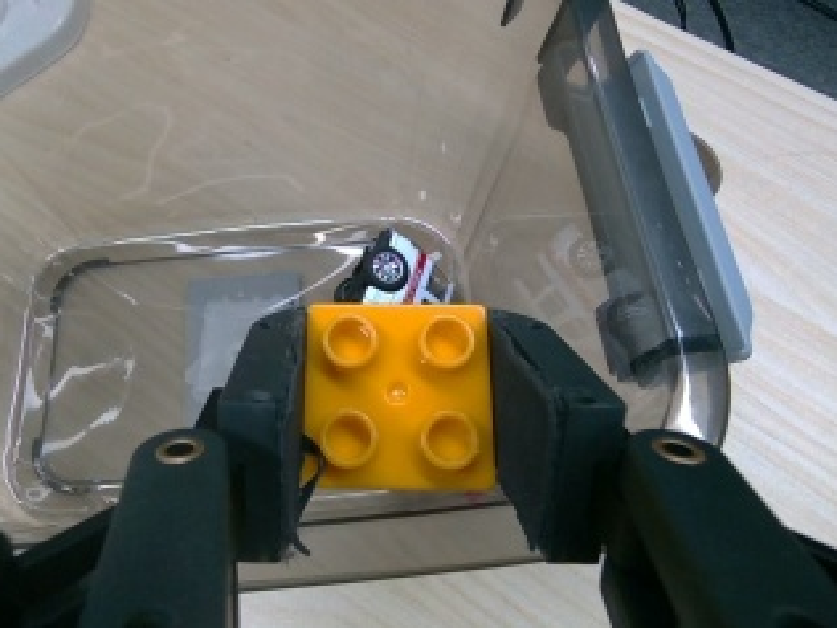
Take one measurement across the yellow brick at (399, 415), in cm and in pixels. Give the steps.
True size ~ 3.1 cm
Opposite edges: (399, 306), (399, 488)
Size in pixels = 488 - 306 = 182 px
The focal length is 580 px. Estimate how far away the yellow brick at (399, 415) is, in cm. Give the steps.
Distance from the camera = focal length * true size / size in pixels = 580 * 3.1 / 182 = 9.9 cm
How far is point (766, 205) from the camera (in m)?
0.266
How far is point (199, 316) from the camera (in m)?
0.253
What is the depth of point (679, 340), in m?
0.110
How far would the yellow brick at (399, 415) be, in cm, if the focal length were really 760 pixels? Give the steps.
Distance from the camera = focal length * true size / size in pixels = 760 * 3.1 / 182 = 12.9 cm
